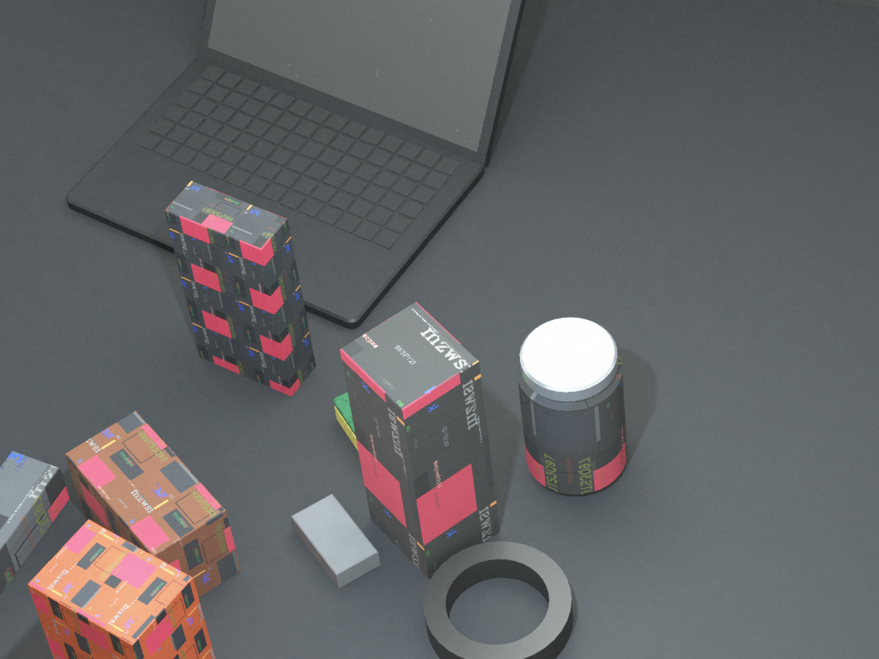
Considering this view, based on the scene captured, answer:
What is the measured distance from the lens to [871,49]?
7.600 feet

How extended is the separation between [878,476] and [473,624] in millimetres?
330

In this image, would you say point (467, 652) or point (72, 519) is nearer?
point (467, 652)

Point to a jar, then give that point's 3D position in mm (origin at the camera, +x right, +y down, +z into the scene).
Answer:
(572, 406), at (97, 56, 1944)

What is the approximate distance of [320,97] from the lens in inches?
91.19

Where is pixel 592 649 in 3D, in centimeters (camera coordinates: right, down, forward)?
(11.2, 23.3, 193.5)

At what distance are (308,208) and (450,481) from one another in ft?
1.281

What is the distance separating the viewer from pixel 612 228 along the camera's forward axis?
2.206 meters

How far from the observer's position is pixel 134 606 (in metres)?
1.791

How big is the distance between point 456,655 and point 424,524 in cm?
9.9

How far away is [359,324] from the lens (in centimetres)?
215.6

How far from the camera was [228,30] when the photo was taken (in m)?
2.348

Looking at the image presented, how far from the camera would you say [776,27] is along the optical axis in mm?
2345

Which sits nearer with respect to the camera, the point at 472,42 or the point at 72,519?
the point at 72,519

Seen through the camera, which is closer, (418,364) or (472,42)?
(418,364)

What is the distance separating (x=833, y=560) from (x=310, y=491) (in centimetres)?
40.3

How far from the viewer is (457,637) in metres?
1.924

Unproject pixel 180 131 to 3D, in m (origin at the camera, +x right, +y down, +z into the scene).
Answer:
(-0.225, -0.172, 2.308)
